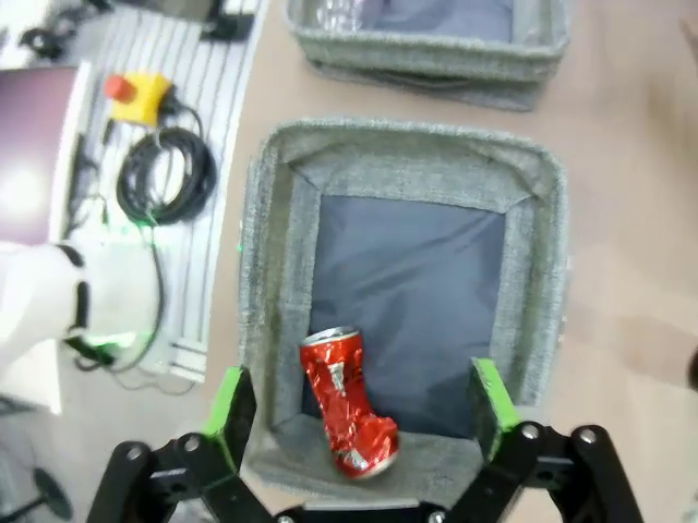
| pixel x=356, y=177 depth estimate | 0.334 meters |
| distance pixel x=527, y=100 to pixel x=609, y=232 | 0.141 meters |
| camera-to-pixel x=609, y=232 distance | 0.305 meters |
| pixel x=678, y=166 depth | 0.286 meters |
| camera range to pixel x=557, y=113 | 0.310 meters |
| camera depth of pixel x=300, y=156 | 0.312 meters |
